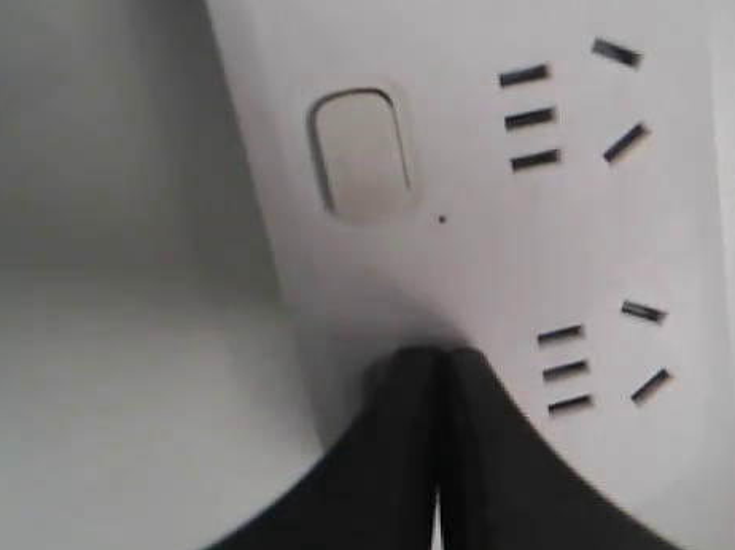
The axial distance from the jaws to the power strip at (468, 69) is 0.6 cm.
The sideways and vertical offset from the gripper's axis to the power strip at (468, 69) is 0.4 cm right and 5.7 cm up.
